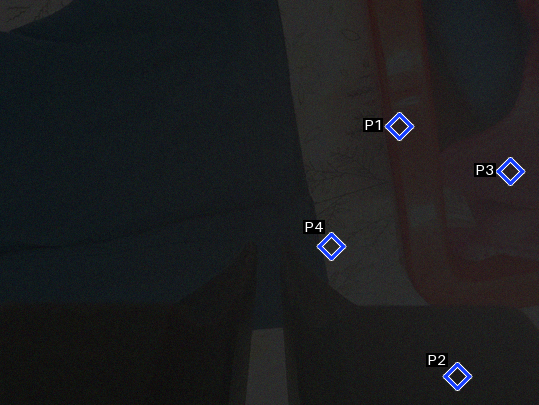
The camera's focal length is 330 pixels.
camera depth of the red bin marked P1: 3.8 in
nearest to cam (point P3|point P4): point P3
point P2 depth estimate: 1.2 in
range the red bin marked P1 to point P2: 3.2 in
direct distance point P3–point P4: 3.8 in
